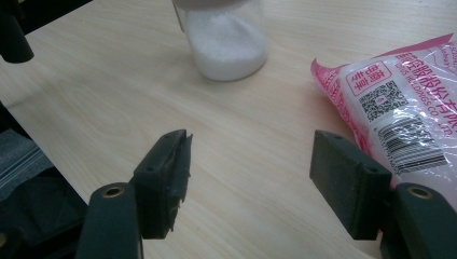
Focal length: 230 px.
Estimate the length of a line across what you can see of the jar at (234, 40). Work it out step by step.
True span ≈ 7.5 cm
Edge pixels: (188, 40), (265, 40)
Span in pixels = 265 - 188 = 77 px
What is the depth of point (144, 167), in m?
0.070
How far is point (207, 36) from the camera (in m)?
0.203
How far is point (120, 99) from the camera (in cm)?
25.7
